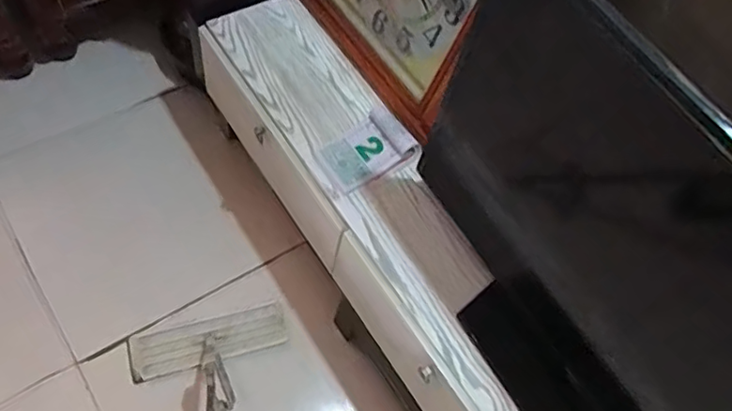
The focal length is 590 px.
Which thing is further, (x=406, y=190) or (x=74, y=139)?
(x=74, y=139)

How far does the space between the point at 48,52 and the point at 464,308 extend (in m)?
1.331

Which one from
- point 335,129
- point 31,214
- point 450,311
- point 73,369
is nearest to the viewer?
point 450,311

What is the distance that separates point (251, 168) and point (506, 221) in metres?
0.973

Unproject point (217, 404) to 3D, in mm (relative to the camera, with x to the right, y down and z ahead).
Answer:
(-295, 396, 1166)

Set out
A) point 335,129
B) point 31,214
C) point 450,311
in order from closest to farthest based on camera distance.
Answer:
point 450,311 → point 335,129 → point 31,214

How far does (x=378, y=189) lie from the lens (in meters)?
1.153

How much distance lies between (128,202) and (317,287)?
1.971 ft

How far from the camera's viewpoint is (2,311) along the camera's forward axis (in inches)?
56.50

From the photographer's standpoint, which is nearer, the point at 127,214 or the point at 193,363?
the point at 193,363

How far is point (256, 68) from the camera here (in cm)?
124.4

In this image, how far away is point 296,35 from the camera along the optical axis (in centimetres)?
130.6

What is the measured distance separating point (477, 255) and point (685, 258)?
81.5 cm

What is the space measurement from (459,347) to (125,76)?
1218 millimetres

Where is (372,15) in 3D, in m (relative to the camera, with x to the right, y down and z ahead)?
(0.013, -0.395, 1.221)

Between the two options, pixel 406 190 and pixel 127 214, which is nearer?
pixel 406 190

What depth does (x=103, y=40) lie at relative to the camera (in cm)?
167.2

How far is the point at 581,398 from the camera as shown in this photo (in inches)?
39.49

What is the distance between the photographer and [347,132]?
46.72 inches

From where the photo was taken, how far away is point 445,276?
1080mm

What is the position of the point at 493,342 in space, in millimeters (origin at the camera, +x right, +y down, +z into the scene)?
(225, 242, 1042)

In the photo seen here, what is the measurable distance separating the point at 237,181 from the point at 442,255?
36.82 inches

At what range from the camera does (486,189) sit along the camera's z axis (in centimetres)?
106.9
